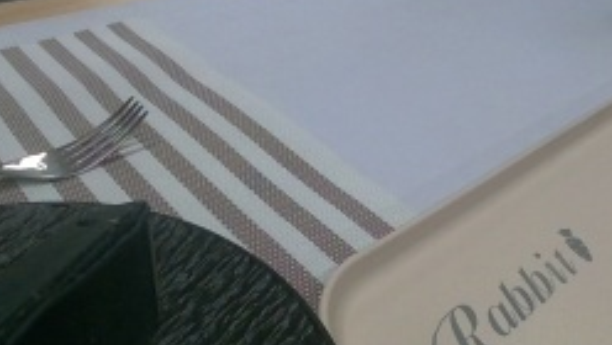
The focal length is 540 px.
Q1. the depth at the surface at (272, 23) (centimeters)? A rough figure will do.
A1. 41 centimeters.

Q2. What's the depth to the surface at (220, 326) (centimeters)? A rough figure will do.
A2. 17 centimeters.

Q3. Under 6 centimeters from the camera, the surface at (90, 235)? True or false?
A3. False.

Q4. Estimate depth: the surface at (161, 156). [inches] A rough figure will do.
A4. 11 inches.

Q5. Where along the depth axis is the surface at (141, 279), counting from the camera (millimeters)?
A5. 85 millimeters.

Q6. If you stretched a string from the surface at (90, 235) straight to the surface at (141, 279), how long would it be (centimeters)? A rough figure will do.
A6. 1 centimeter.

